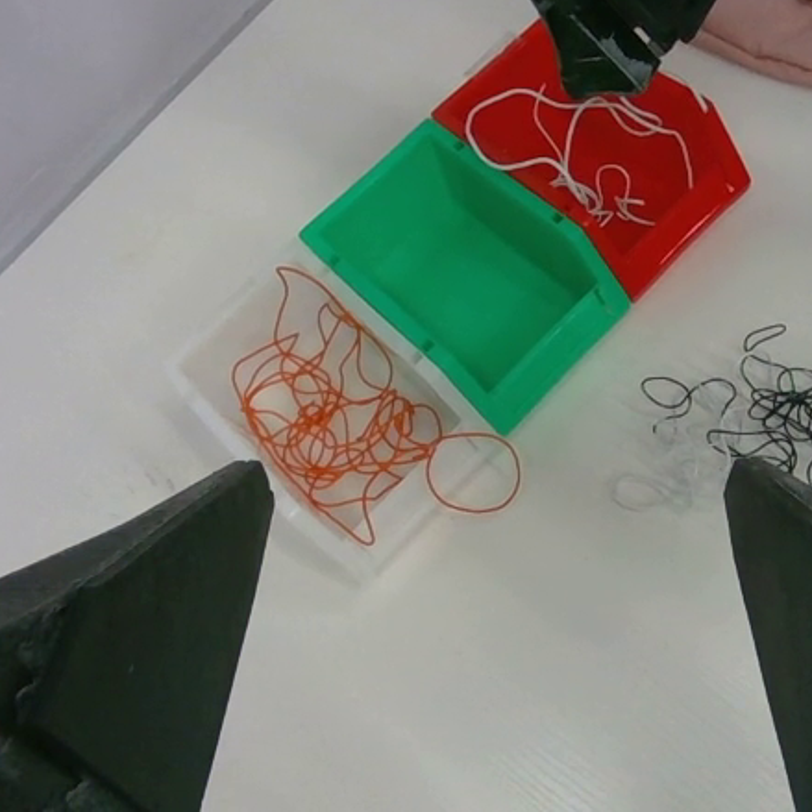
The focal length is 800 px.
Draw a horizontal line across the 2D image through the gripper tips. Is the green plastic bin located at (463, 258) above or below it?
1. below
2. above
2
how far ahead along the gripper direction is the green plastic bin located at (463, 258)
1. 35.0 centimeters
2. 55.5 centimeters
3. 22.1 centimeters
1
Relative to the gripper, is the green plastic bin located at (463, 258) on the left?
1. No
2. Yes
2
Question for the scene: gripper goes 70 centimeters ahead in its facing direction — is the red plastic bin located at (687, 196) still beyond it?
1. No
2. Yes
1
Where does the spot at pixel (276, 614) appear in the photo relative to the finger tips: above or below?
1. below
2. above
1
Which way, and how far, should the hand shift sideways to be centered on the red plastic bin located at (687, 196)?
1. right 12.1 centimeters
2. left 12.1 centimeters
1
